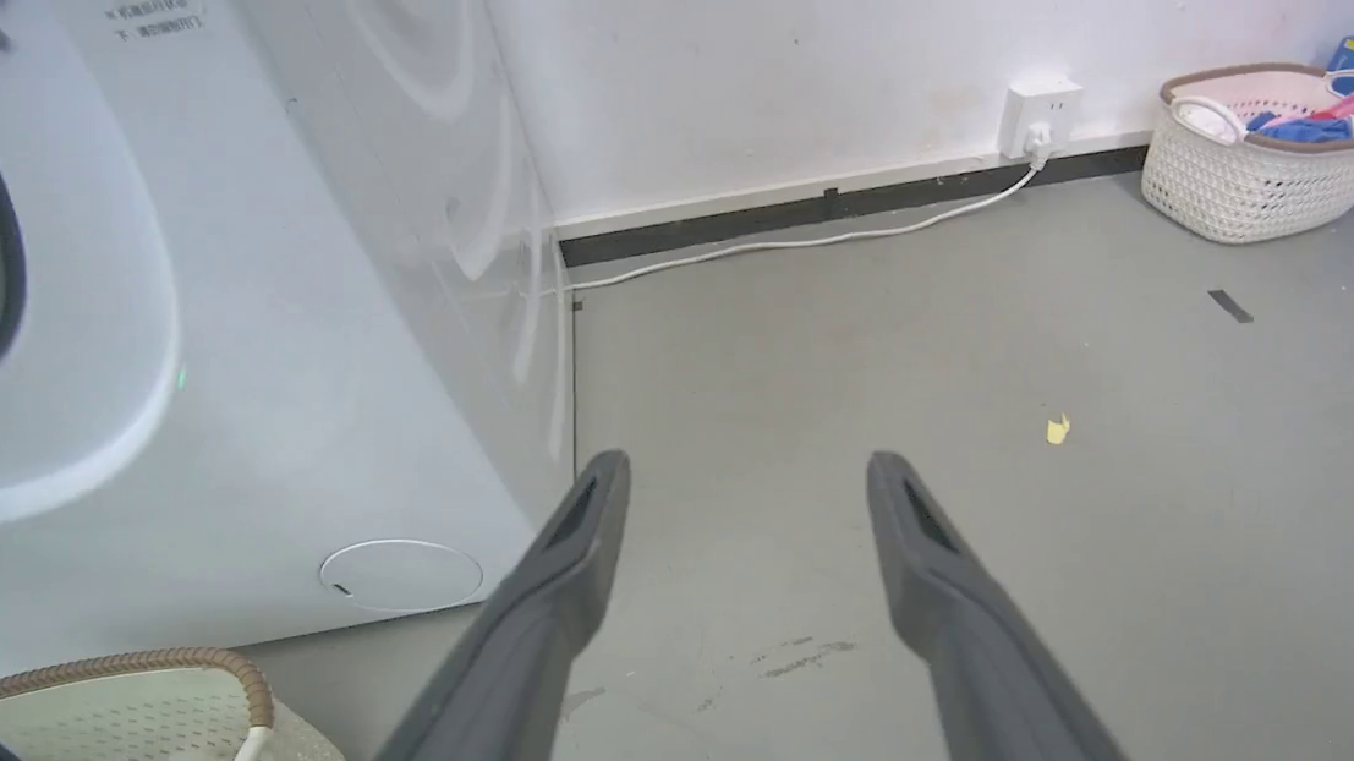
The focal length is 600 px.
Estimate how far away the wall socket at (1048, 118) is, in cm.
84.9
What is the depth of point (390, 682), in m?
0.491
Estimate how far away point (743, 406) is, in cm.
67.0
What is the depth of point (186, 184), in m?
0.227
